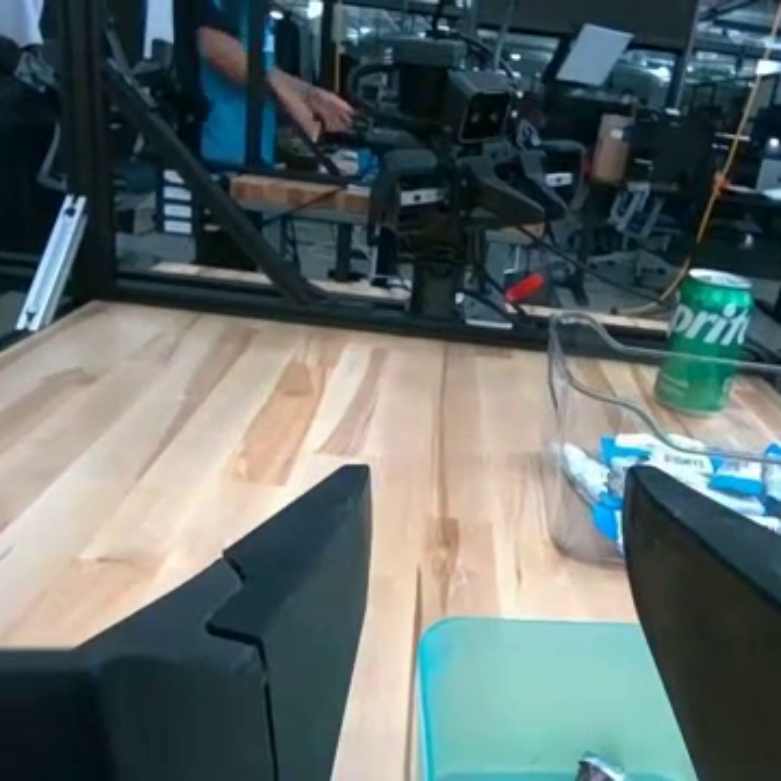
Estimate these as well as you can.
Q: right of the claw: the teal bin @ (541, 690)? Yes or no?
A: yes
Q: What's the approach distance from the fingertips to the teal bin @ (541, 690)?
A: 113 mm
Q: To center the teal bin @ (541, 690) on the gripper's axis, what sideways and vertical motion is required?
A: right by 24 mm and down by 145 mm
